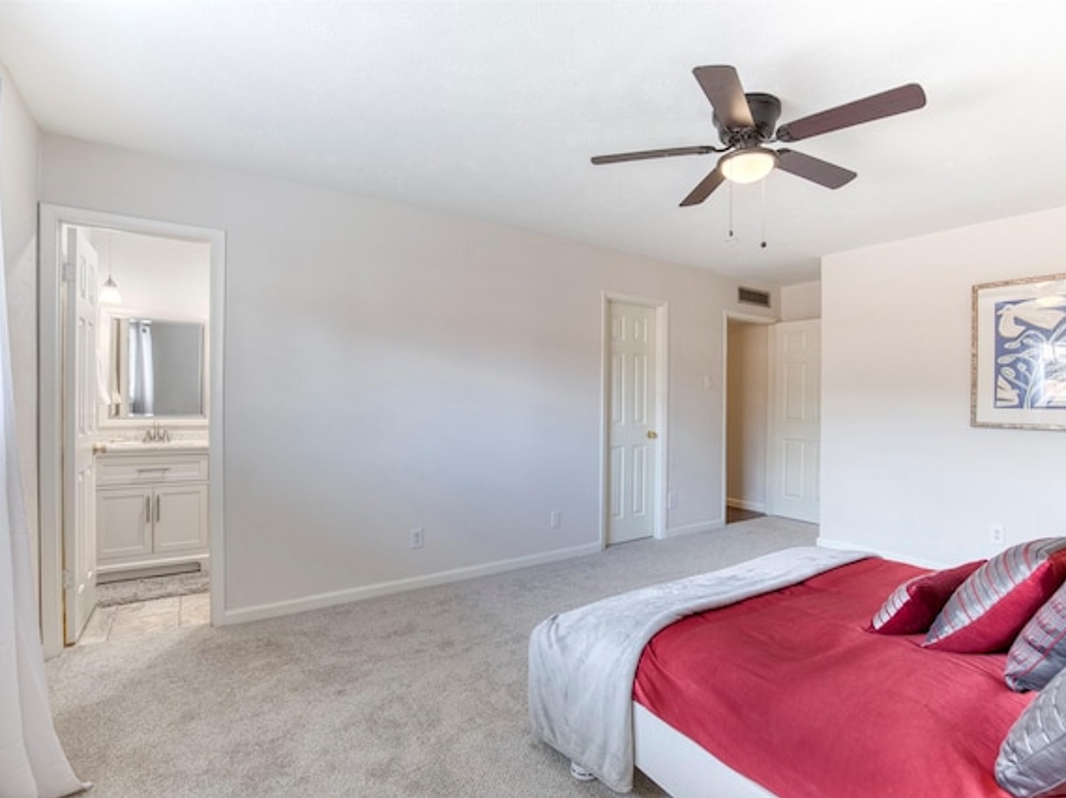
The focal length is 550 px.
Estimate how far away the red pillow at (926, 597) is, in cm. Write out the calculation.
Endpoints: (868, 629), (985, 561)
Physical size: about 39.7 cm
Size in the image = sqrt((985 - 868)^2 + (629 - 561)^2) = 135 px
Distance from the camera = focal length * physical size / size in the image = 550 * 39.7 / 135 = 161.7 cm
